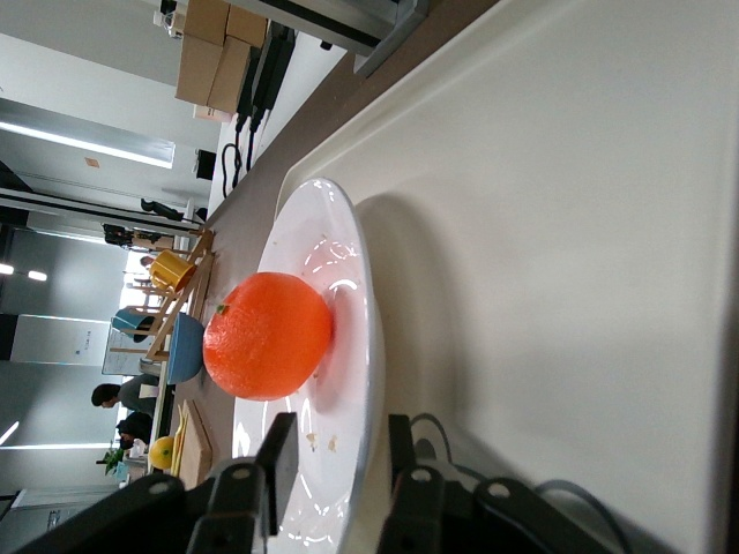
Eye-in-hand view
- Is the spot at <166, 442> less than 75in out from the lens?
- Yes
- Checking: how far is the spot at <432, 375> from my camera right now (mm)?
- 182mm or so.
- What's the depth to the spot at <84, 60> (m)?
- I'd say 2.283m.
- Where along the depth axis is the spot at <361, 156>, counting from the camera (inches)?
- Depth: 11.1in.
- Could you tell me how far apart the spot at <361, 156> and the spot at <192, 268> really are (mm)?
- Just about 758mm.
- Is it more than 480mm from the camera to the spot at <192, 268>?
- Yes
